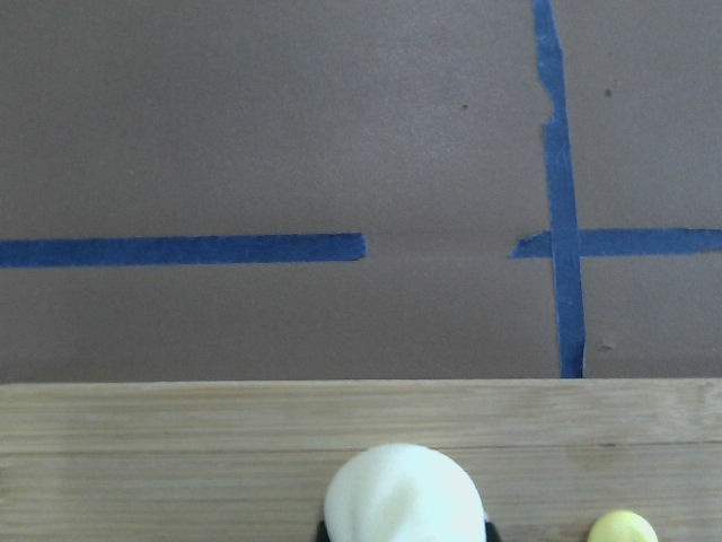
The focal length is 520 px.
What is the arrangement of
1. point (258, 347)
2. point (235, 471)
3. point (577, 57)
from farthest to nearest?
point (577, 57) → point (258, 347) → point (235, 471)

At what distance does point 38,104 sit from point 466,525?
198mm

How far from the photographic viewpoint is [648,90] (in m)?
0.198

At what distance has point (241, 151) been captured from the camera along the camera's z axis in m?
0.189

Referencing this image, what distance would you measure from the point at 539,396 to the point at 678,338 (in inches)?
2.46

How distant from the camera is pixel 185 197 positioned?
0.607 feet

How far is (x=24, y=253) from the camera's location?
7.07 inches

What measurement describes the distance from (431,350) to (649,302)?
3.16 inches

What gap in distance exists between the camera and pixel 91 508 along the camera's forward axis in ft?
0.499

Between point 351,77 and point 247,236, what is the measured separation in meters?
0.071

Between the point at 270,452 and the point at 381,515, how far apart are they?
0.042 m

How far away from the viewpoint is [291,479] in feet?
0.510

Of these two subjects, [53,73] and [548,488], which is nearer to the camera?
[548,488]

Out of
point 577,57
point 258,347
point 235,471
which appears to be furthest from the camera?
point 577,57

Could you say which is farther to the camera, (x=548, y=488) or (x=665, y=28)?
(x=665, y=28)

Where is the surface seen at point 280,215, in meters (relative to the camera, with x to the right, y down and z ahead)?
(-0.029, -0.019, 0.186)

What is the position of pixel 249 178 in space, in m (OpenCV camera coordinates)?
(-0.040, -0.032, 0.187)

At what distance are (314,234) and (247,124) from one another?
0.156 ft

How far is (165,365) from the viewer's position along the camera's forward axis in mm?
176

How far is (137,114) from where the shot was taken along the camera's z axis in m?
0.189

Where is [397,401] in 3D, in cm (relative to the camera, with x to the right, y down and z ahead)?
(1.1, 4.1, 16.1)

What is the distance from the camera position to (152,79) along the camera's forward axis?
191mm

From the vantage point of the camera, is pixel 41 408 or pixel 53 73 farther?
pixel 53 73
